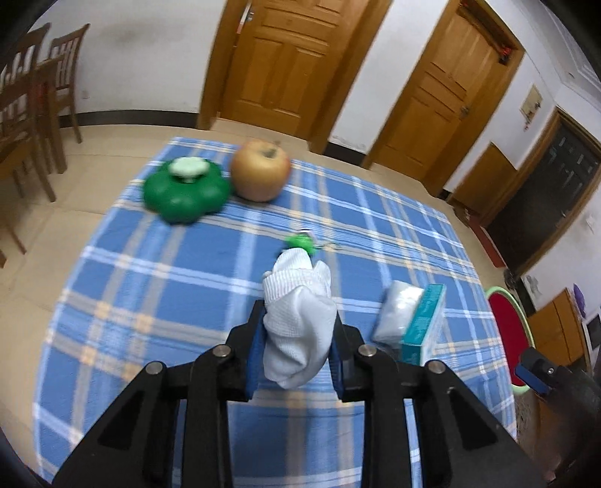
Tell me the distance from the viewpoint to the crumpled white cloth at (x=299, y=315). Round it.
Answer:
9 centimetres
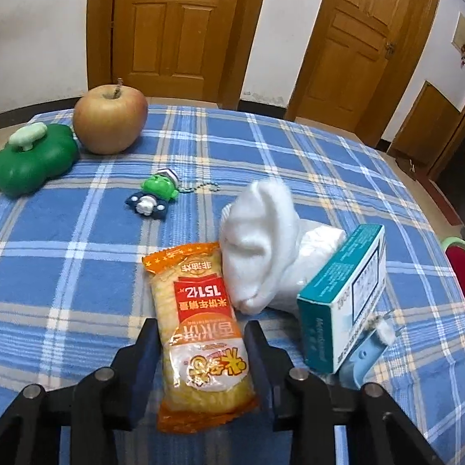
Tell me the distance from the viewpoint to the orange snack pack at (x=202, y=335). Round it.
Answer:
11 centimetres
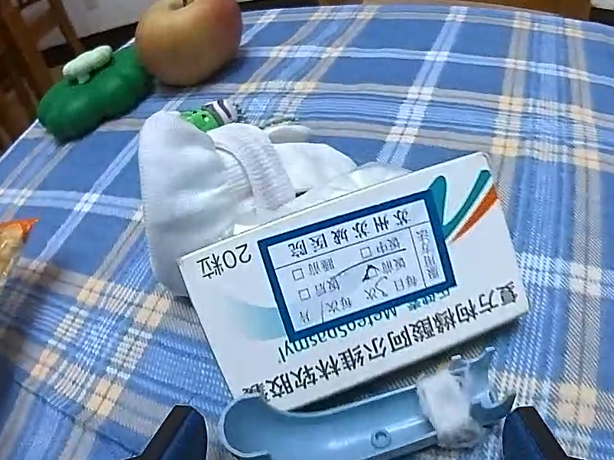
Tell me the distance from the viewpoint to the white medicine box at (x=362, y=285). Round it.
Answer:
12 centimetres
